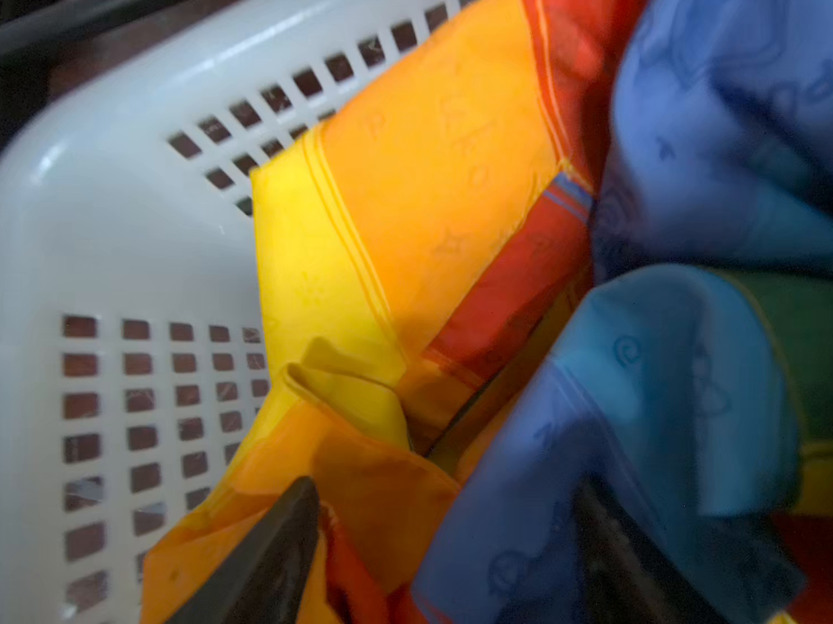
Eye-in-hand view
Question: Vertically, in the tool's frame, how far is it from the tool tip's line to the white basket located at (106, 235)?
Answer: About 5.0 centimeters up.

Question: Do I correct left or right to get aligned with the white basket?
Answer: Pretty sure it's left.

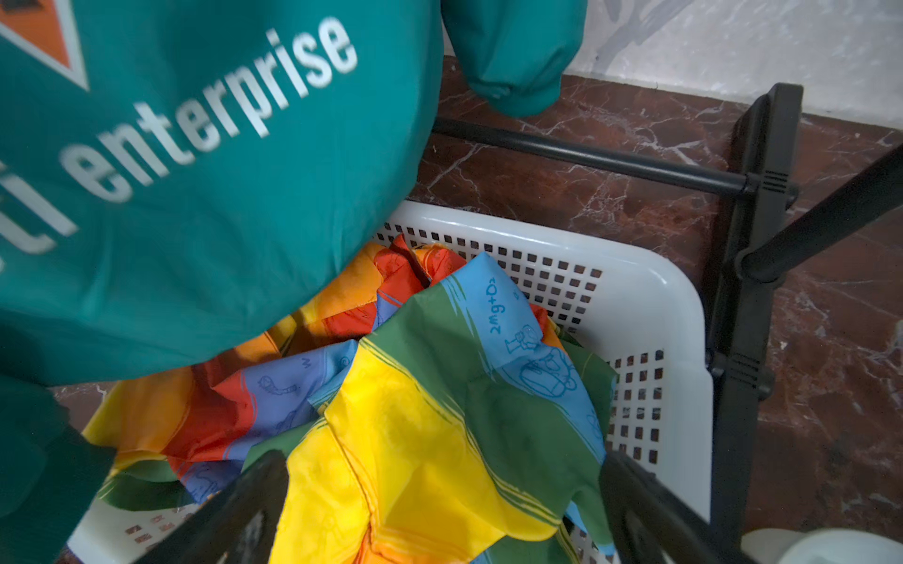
Question: Vertically, in the tool's frame, how far is it from the tool tip's line to the teal jacket?
Answer: About 7.9 centimeters up.

Question: Do I correct left or right to get aligned with the teal jacket?
Answer: Pretty sure it's left.

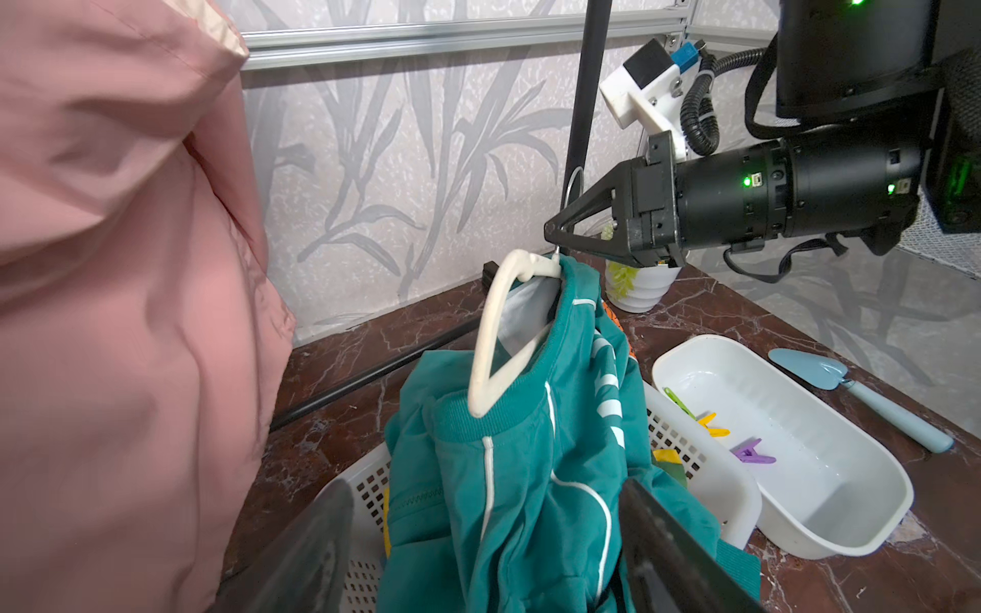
Question: Do I correct left or right to get aligned with the smooth pink jacket located at (148, 320)?
Answer: Pretty sure it's left.

